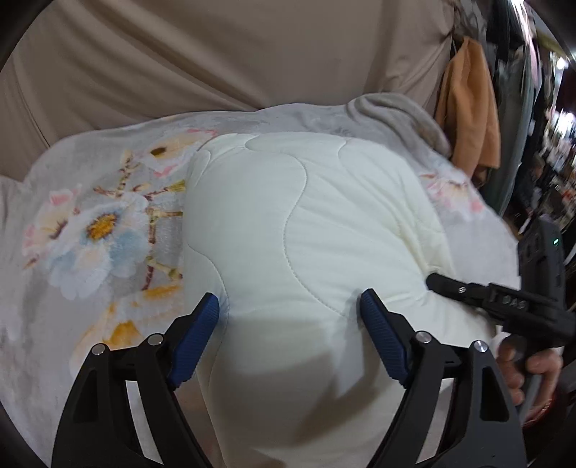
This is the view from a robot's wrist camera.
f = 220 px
Q: Tell me if the point at (354,123) is nearer to the camera than 0.22 m. Write 1 for yes and 0 for no.
A: 0
Q: how far away is the point at (323,165) from the camera in this shot
[meters]
A: 0.167 m.
Q: Camera distance of the point at (387,227) in meters?
A: The camera is 0.163 m from the point at (387,227).
Q: distance camera the point at (142,273)
[meters]
A: It's roughly 0.229 m from the lens.
Q: From this vantage point, how far off is the point at (476,194) in meters?
A: It's 0.430 m away.
Q: Which would the camera see as farther away: the point at (478,210) or the point at (236,324)?
A: The point at (478,210) is farther.
Q: In the actual world, the point at (476,194) is how far from the point at (142,273) in meters?
A: Somewhere around 0.730 m.
Q: Measure the point at (236,324) to the point at (387,227), straight line. [meters]
A: Close to 0.130 m.
